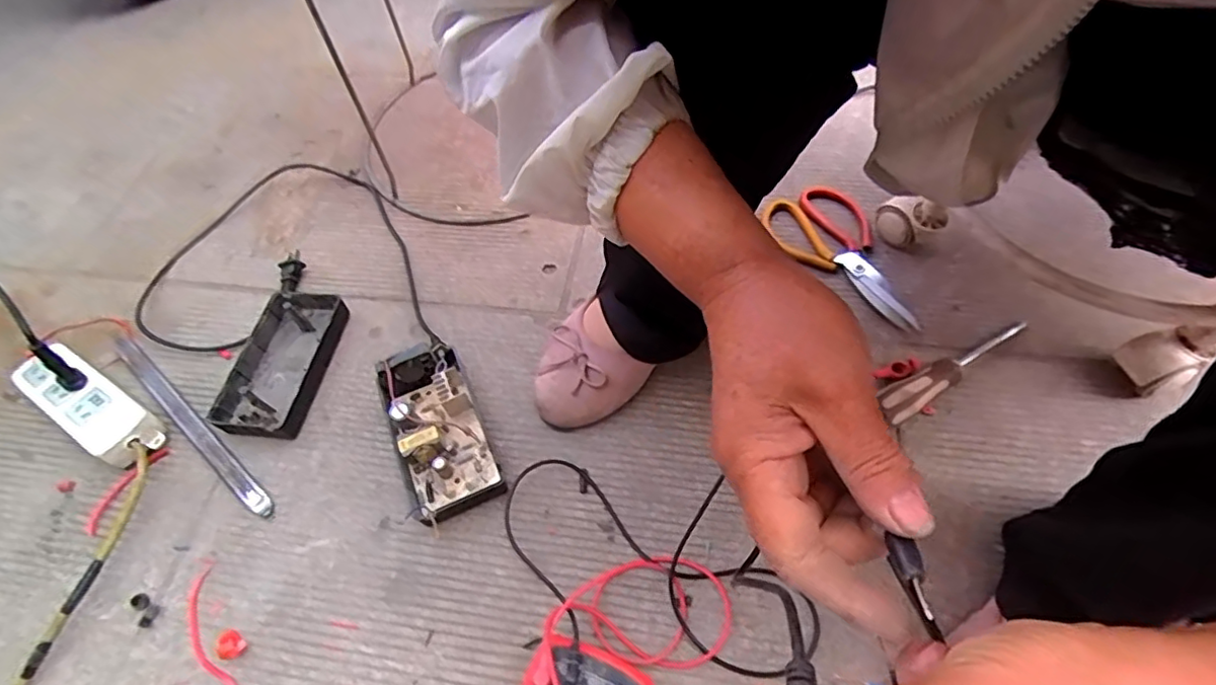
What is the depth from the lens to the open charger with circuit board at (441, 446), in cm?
53.3
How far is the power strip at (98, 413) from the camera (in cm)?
57.8
